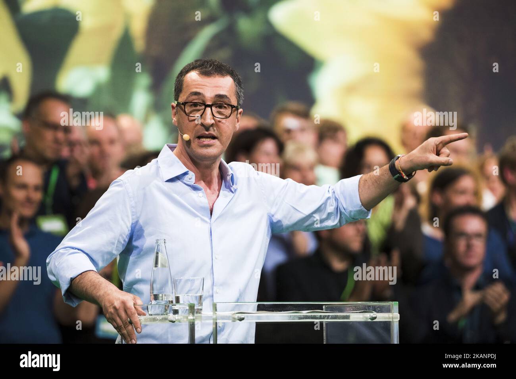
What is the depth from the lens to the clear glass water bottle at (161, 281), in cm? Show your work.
Edge pixels: (164, 238), (157, 315)
Real size parallel to the image plane ≈ 25.9 cm
Size in pixels = sqrt((164 - 157)^2 + (315 - 238)^2) = 77 px
Focal length ≈ 620 px
Distance = focal length * real size / size in pixels = 620 * 25.9 / 77 = 208.5 cm
